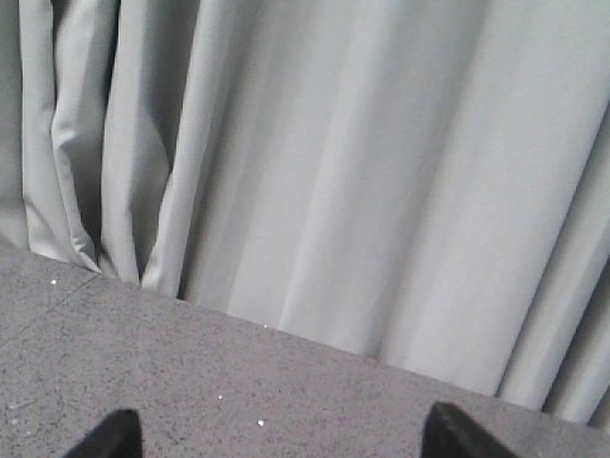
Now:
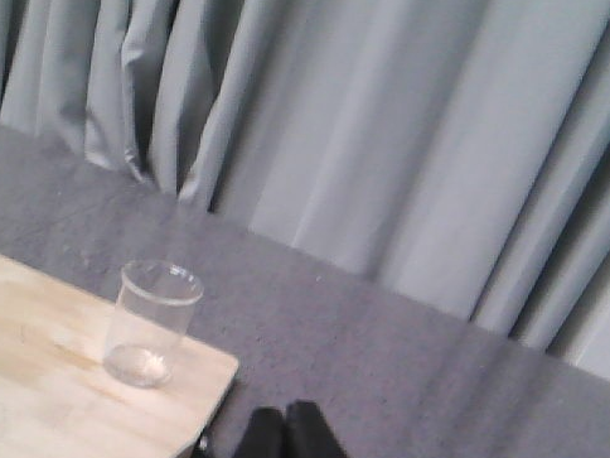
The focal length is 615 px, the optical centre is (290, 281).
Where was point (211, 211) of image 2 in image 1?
[180, 298]
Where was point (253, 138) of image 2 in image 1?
[221, 209]
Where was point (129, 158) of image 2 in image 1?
[79, 248]
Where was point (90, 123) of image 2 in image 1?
[30, 210]
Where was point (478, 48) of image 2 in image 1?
[472, 84]
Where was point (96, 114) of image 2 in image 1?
[34, 201]
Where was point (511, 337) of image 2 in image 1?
[545, 411]
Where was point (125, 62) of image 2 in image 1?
[57, 145]
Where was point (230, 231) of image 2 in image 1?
[204, 320]
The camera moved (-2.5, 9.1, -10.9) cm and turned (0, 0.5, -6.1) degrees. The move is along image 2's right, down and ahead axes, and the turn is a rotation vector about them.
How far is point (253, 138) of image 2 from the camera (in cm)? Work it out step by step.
In image 1: (221, 209)
Lens distortion: small
Without the rotation = (221, 209) rotated by (0, -0.5, 6.1) degrees = (224, 202)
Shift in y = 202 - 138 = 64 px
Pixels from centre = 202 - 281 = -79 px
Depth = (focal length * move down - pixels from centre * move ahead) / shift = (615 * 9.1 - (-79) * (-10.9)) / 64 = (5596.5 - 861.1) / 64 = 4735.4 / 64 = 74.0 cm
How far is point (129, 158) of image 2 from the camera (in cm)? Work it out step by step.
In image 1: (79, 248)
Lens distortion: small
Without the rotation = (79, 248) rotated by (0, -0.5, 6.1) degrees = (78, 225)
Shift in y = 225 - 158 = 67 px
Pixels from centre = 225 - 281 = -56 px
Depth = (focal length * move down - pixels from centre * move ahead) / shift = (615 * 9.1 - (-56) * (-10.9)) / 67 = (5596.5 - 610.4) / 67 = 4986.1 / 67 = 74.4 cm
